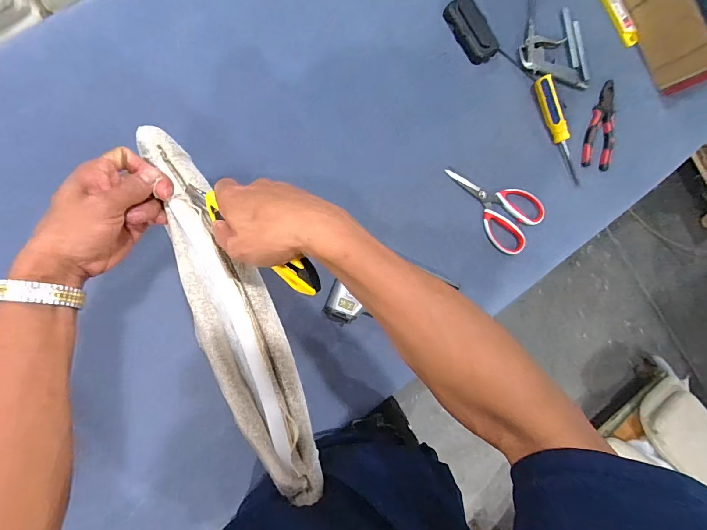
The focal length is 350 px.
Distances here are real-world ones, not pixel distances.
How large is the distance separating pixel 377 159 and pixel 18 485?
54.5cm

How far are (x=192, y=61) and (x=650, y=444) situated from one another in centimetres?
179.5

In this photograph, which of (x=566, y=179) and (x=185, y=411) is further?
(x=566, y=179)

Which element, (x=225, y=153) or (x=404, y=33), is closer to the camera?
(x=225, y=153)

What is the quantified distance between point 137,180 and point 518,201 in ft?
1.85

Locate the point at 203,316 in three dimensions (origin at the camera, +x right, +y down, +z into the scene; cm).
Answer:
(-15.1, 5.2, 35.3)

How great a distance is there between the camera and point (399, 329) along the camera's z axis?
0.26 metres

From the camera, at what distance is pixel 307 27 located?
55.7 centimetres

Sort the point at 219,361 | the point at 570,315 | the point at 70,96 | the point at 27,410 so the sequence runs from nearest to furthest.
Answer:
the point at 27,410 < the point at 219,361 < the point at 70,96 < the point at 570,315

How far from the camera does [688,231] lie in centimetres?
166.0

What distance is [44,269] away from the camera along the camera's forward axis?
28.0 centimetres

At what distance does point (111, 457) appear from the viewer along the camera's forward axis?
524 mm

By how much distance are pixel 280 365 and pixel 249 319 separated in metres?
0.06

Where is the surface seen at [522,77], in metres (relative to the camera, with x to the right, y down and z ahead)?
(0.295, -0.327, 0.617)

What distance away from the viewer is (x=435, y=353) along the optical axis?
0.25m

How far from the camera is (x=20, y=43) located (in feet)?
1.65

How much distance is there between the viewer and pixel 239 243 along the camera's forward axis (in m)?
0.28

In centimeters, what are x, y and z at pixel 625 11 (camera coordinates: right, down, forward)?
(48.8, -45.6, 63.5)

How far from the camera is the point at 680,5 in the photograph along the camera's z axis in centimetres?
56.8

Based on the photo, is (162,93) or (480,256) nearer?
(162,93)

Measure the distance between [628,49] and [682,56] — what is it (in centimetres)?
8.3

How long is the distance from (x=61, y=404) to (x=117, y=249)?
13.7cm

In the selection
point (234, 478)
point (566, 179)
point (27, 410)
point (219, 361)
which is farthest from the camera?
point (566, 179)
